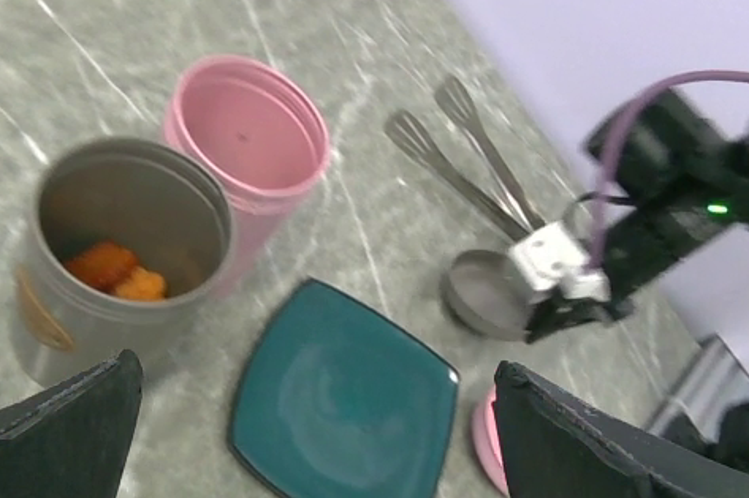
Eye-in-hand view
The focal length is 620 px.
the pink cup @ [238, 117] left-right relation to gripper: left
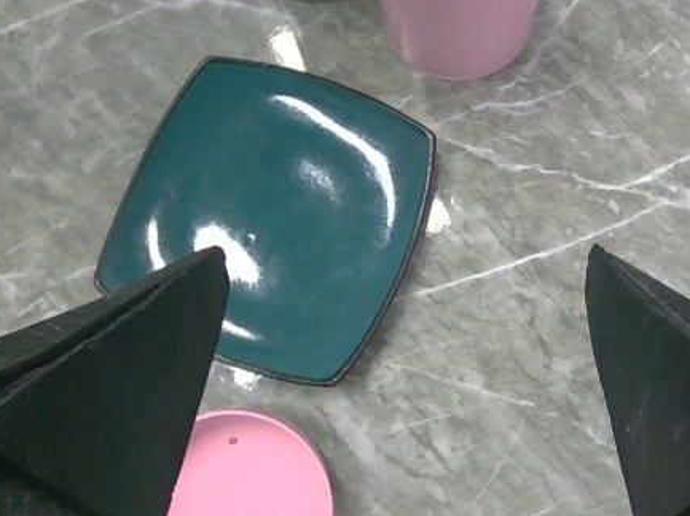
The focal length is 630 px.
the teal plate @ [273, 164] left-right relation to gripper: left
